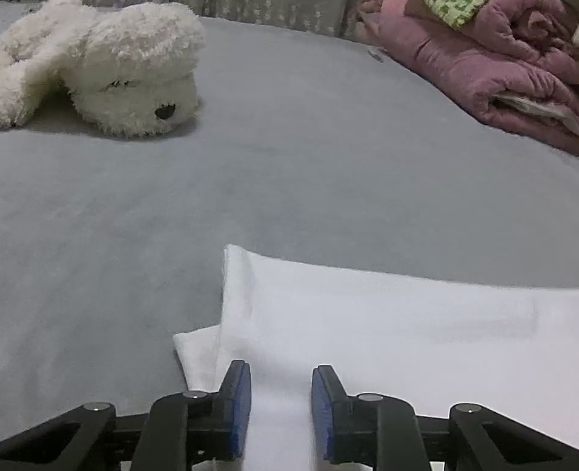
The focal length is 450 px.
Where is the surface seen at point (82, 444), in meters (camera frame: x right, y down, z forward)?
(-0.040, 0.039, 0.073)

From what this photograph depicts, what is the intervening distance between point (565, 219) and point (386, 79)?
0.520 m

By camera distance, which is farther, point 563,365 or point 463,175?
point 463,175

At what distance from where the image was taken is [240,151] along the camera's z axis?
0.382 meters

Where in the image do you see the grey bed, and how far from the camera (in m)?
(32, 237), 0.224 m

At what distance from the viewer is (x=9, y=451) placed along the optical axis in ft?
0.218

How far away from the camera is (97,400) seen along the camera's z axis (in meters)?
0.153

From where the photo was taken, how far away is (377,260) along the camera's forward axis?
0.930 feet

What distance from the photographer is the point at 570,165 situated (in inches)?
26.45

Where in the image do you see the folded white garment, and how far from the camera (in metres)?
(444,351), 0.198 metres

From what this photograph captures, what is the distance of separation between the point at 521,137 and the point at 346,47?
574mm

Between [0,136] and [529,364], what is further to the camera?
[0,136]

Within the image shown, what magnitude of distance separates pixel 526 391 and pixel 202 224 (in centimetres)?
20.6

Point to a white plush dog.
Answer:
(93, 66)

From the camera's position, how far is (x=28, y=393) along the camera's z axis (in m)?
0.146

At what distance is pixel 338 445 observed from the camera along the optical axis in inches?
3.74

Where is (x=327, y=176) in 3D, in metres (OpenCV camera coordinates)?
(0.032, -0.049, 0.377)

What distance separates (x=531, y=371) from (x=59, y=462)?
0.217 metres

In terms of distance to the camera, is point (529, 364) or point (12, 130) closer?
point (529, 364)

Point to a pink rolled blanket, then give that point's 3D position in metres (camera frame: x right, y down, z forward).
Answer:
(534, 91), at (0.465, -0.281, 0.738)

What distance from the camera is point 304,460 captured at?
0.459 ft
